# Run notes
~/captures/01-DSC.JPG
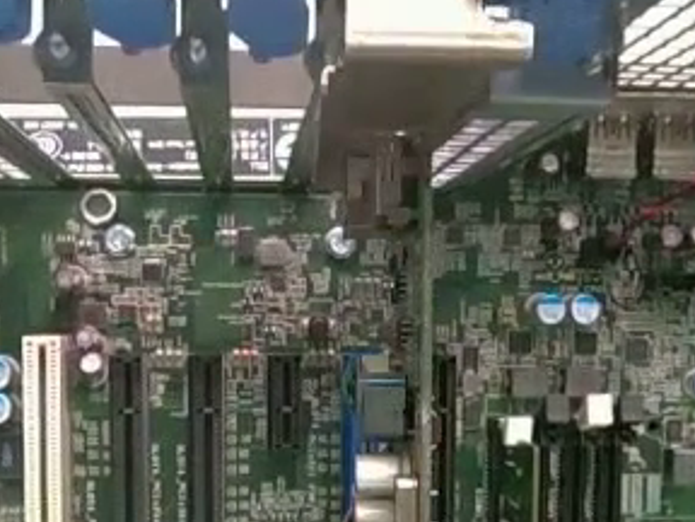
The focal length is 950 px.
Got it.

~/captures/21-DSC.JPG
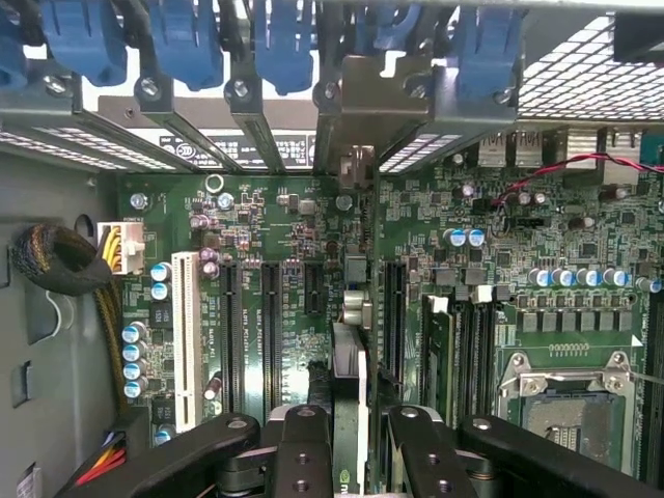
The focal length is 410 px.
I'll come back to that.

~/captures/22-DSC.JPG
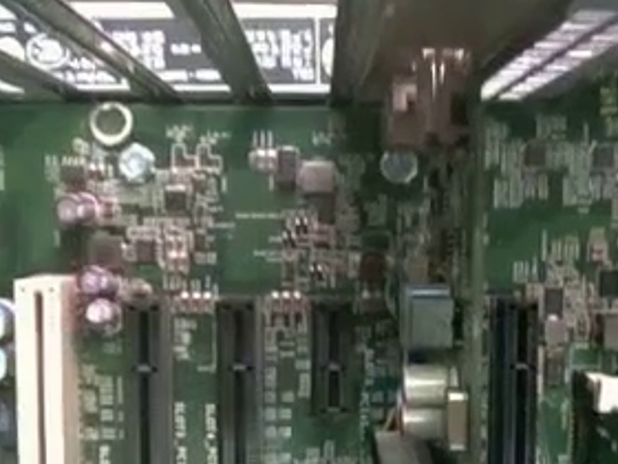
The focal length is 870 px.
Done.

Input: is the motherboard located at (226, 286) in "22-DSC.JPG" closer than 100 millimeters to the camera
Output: no
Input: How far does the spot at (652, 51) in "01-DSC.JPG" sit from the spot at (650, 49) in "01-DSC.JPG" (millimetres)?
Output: 2 millimeters
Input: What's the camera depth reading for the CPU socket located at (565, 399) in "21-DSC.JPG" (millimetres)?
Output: 216 millimeters
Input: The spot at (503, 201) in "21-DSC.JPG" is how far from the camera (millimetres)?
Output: 202 millimeters
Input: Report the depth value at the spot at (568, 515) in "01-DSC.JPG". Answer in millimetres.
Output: 257 millimeters
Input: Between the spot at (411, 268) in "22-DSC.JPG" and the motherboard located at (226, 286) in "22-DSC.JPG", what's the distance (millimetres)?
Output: 42 millimeters
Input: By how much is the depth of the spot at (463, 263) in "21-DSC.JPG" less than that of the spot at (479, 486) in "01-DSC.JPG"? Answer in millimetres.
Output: 47 millimeters
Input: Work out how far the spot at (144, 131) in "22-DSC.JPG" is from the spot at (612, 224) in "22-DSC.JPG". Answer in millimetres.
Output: 108 millimeters
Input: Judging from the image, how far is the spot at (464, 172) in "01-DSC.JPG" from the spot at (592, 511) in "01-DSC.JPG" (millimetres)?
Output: 105 millimeters
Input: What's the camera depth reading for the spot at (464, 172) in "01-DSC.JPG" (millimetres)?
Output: 223 millimeters
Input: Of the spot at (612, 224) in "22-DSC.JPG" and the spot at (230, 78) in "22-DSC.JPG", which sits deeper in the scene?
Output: the spot at (612, 224) in "22-DSC.JPG"
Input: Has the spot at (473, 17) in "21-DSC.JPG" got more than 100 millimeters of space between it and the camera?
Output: no
